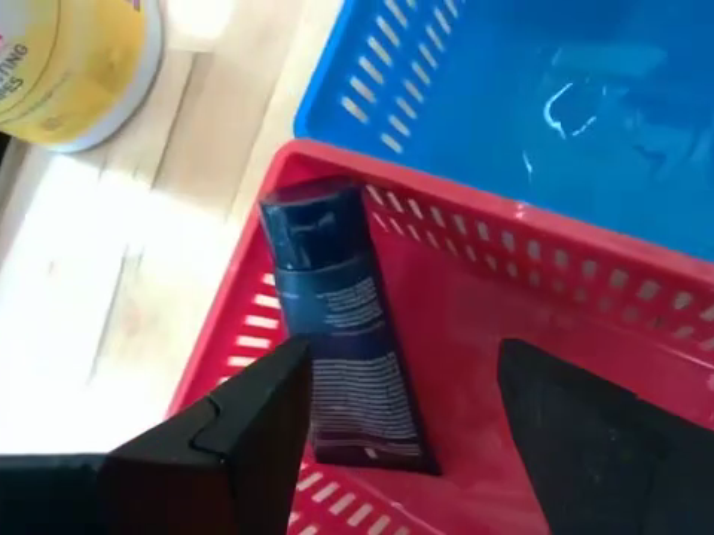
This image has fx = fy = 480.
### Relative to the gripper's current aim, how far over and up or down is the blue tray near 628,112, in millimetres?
right: 86 mm; up: 51 mm

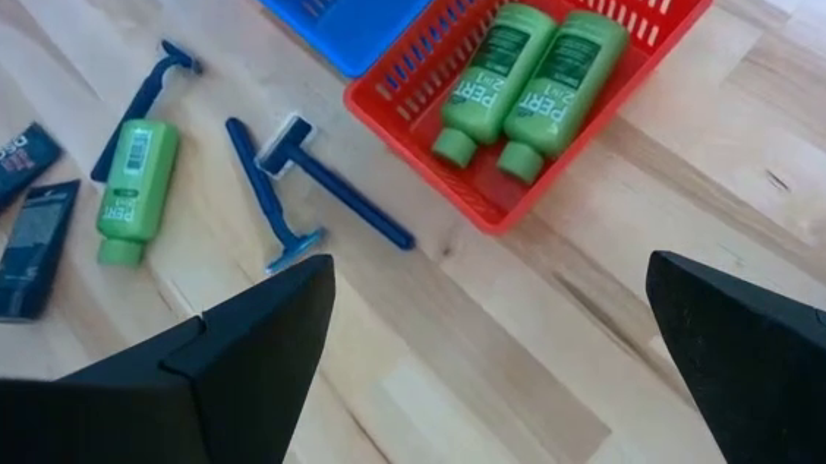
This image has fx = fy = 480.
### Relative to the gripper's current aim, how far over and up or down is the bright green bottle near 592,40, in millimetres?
right: 59 mm; up: 46 mm

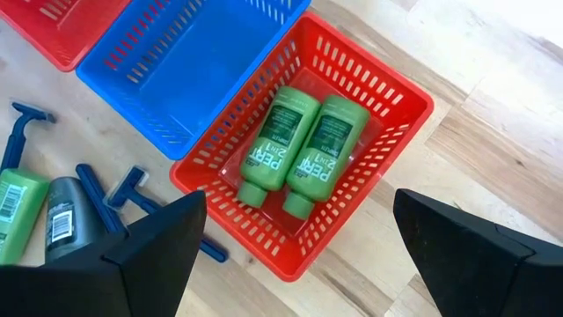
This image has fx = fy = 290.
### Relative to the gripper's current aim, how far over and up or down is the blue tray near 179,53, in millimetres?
left: 104 mm; up: 53 mm

